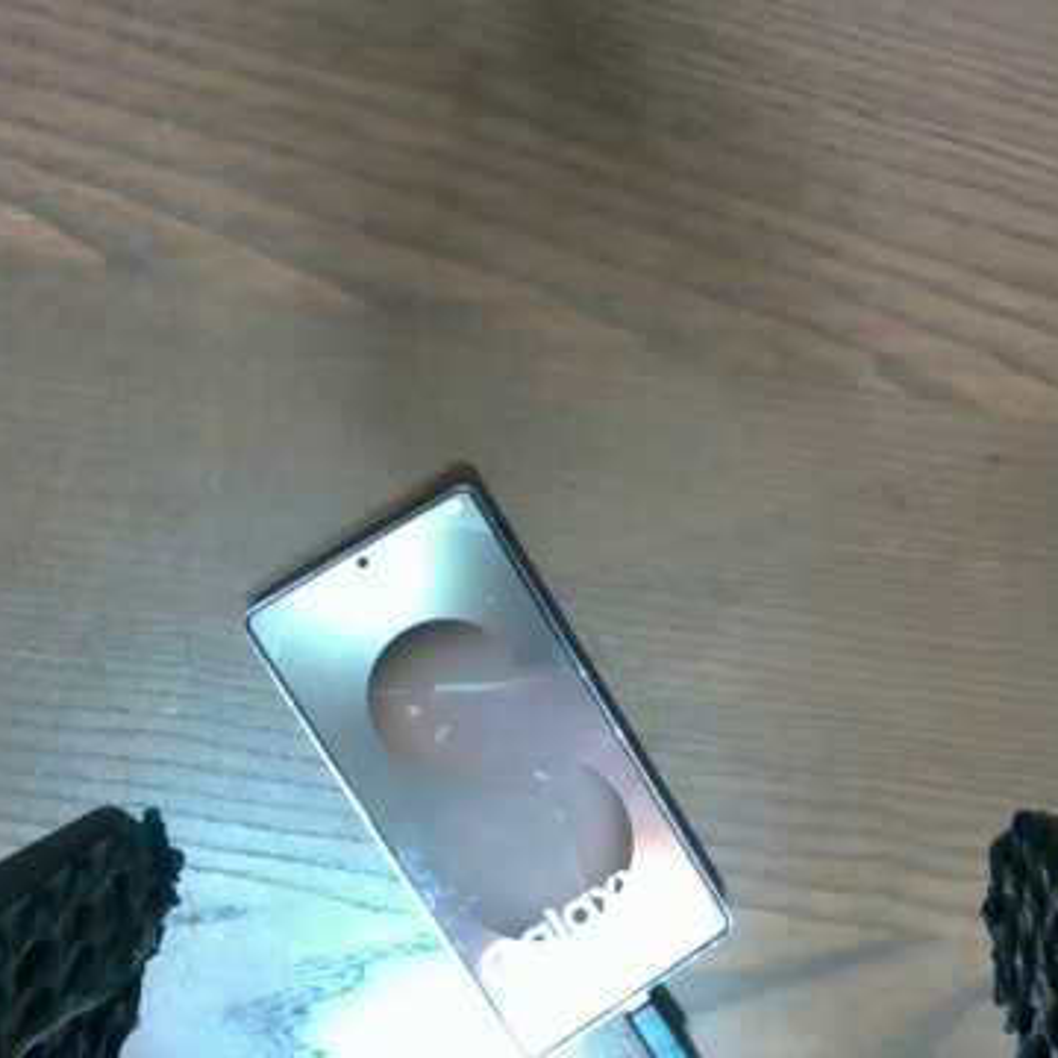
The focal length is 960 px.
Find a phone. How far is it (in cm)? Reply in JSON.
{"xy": [415, 645], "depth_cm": 27.9}
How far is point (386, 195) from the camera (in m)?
0.286
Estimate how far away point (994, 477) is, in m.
0.325
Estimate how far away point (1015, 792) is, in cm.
32.6
